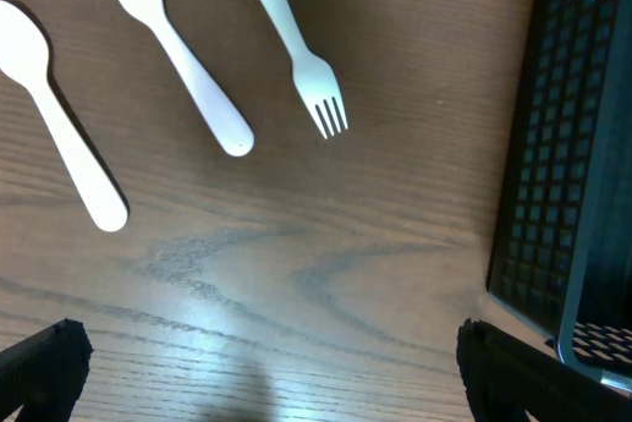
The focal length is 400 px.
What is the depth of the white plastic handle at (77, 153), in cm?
25.9
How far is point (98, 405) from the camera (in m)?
0.268
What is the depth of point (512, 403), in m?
0.075
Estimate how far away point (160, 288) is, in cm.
26.7
